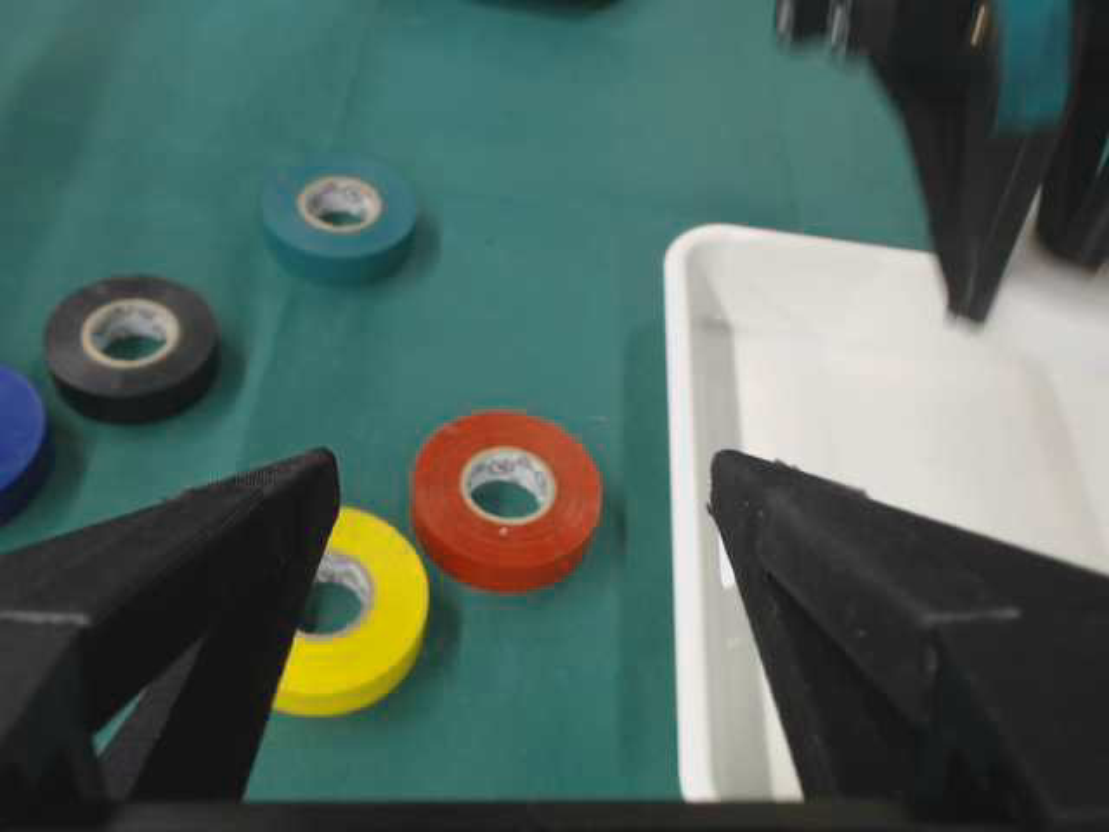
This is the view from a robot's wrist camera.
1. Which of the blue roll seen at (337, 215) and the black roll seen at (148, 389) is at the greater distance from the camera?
The blue roll.
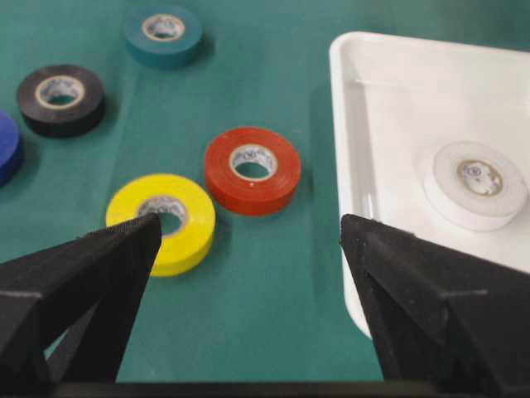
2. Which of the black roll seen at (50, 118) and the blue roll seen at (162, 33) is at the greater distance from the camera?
The blue roll.
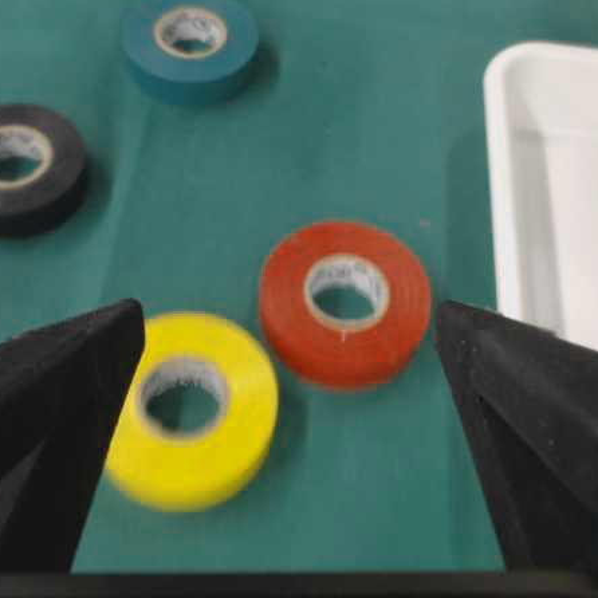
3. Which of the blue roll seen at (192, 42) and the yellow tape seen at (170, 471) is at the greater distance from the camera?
The blue roll.
